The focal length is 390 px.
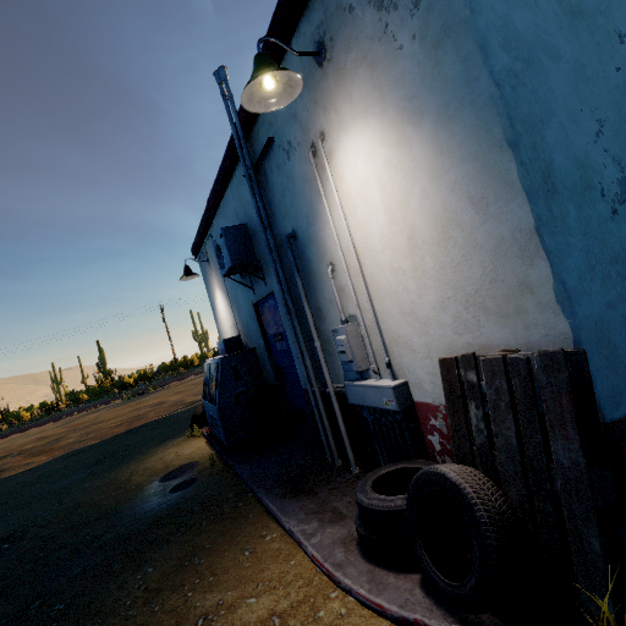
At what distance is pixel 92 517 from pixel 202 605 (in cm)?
389

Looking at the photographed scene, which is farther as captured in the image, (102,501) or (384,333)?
(102,501)

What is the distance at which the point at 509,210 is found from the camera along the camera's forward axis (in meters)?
1.98

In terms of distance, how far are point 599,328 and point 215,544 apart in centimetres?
356

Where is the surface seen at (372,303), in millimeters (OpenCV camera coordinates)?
(478, -78, 3256)

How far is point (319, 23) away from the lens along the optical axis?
9.55 ft

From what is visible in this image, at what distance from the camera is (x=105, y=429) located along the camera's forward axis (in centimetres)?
1613

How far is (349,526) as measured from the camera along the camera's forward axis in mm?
3159

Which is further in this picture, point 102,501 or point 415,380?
point 102,501

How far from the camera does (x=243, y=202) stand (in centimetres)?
544

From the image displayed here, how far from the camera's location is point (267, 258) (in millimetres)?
5185

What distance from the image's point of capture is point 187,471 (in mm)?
6329

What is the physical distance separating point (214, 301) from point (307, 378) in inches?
197

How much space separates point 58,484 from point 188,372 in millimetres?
33031

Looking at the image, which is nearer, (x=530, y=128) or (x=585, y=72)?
(x=530, y=128)

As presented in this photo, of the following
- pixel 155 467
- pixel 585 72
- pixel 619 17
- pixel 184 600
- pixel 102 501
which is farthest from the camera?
pixel 155 467

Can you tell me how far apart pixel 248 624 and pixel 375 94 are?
138 inches

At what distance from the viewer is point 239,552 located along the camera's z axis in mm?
3373

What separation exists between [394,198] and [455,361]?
1146 mm

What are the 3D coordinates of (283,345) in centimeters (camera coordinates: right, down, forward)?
(-45, 47, 571)

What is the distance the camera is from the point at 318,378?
4663mm

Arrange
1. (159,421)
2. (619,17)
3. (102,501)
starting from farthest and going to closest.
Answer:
(159,421) > (102,501) > (619,17)

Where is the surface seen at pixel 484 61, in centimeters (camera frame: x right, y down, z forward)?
(81, -119, 189)
